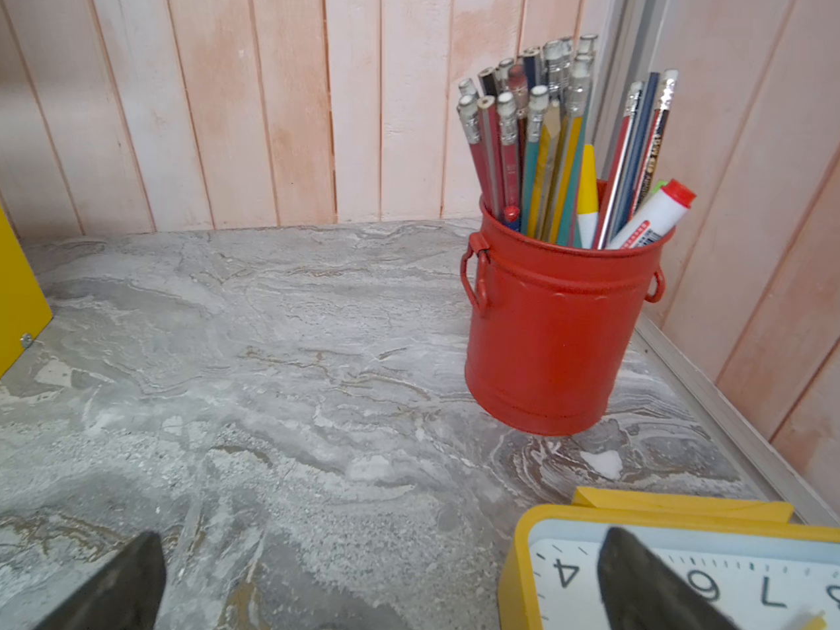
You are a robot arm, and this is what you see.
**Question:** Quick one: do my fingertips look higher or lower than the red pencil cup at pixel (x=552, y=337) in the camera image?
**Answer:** lower

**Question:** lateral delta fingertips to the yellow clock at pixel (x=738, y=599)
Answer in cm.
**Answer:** 13.3 centimetres right

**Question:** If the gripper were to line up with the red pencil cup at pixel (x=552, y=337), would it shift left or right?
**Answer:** right

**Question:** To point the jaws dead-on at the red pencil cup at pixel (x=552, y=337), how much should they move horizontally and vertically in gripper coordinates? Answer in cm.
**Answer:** 8.5 centimetres right, 3.0 centimetres down

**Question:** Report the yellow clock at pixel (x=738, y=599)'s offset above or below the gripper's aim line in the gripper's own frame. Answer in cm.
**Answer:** 8.0 centimetres down

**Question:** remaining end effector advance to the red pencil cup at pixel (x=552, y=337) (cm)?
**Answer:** about 13.8 centimetres

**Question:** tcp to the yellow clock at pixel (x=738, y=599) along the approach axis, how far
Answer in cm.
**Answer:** about 4.2 centimetres

